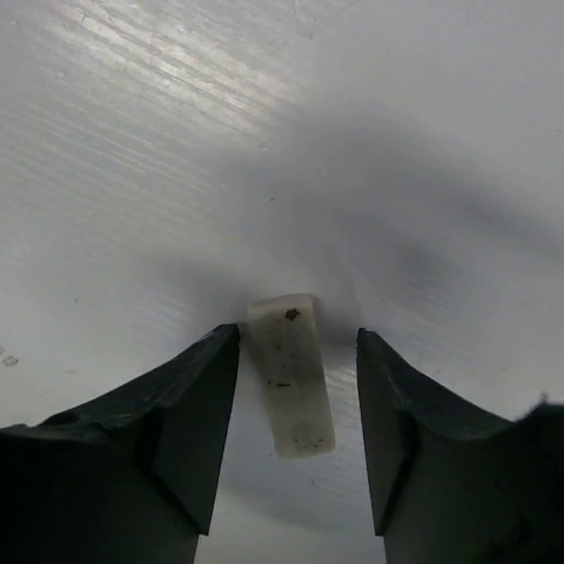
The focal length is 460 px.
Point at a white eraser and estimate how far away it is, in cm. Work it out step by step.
Pixel: (289, 374)
Edge pixels: (264, 381), (323, 371)
Span in the image = √((323 - 264)² + (381 - 371)²) = 60 px
Physical span ≈ 1.9 cm
Distance from the camera = focal length · physical span / span in the image = 460 · 1.9 / 60 = 14.6 cm
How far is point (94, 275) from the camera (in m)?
0.142
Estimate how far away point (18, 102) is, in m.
0.127
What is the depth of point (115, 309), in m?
0.146
